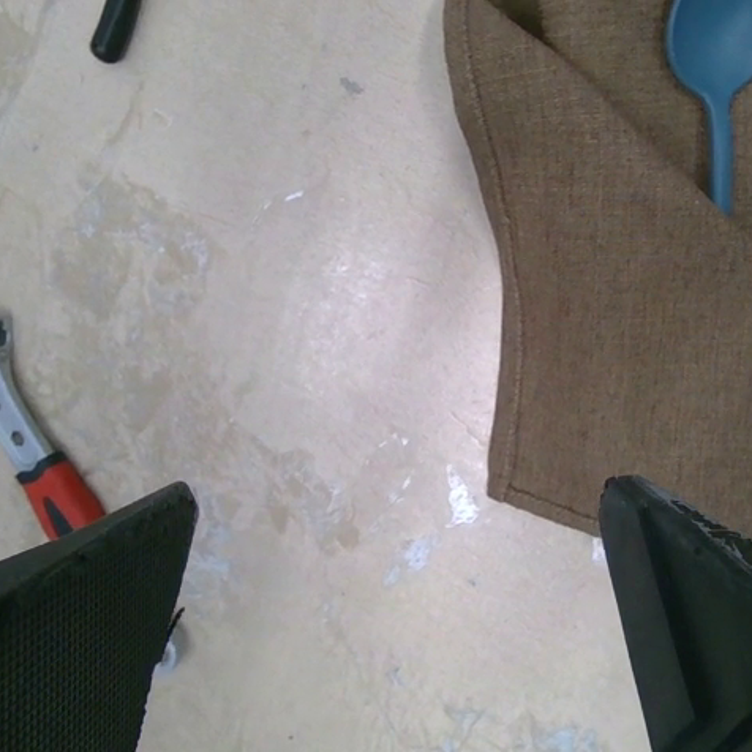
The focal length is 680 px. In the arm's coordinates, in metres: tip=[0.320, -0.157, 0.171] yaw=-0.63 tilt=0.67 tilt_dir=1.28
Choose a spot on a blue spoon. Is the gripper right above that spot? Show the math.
Blue spoon: at (724, 59)
Going straight down, the gripper lands at: (514, 364)
Gap right in the picture ≈ 0.073 m
Gap up in the picture ≈ 0.115 m
Picture right, in the arm's axes = (cos(yaw), sin(yaw)) = (cos(-0.63), sin(-0.63)) = (0.808, -0.589)
Picture up, in the arm's axes = (-sin(yaw), cos(yaw)) = (0.589, 0.808)
Move = gap right · picture right + gap up · picture up = 0.073 · (0.808, -0.589) + 0.115 · (0.589, 0.808) = (0.127, 0.050) m
Target = tip + move = (0.320, -0.157) + (0.127, 0.050) = (0.447, -0.107) m
Length of the move = √(0.127² + 0.050²) = 0.136 m
Lined up (within 0.02 m)? 0.136 ≥ 0.02, so no
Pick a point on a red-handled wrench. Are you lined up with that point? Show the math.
Red-handled wrench: at (0, 421)
Going straight down, the gripper lands at: (514, 364)
Gap right in the picture ≈ -0.273 m
Gap up in the picture ≈ -0.042 m
Picture right, in the arm's axes = (cos(yaw), sin(yaw)) = (cos(-0.63), sin(-0.63)) = (0.808, -0.589)
Picture up, in the arm's axes = (-sin(yaw), cos(yaw)) = (0.589, 0.808)
Move = gap right · picture right + gap up · picture up = -0.273 · (0.808, -0.589) + (-0.042) · (0.589, 0.808) = (-0.245, 0.127) m
Target = tip + move = (0.320, -0.157) + (-0.245, 0.127) = (0.075, -0.030) m
Length of the move = √((-0.245)² + 0.127²) = 0.276 m
Lined up (within 0.02 m)? 0.276 ≥ 0.02, so no
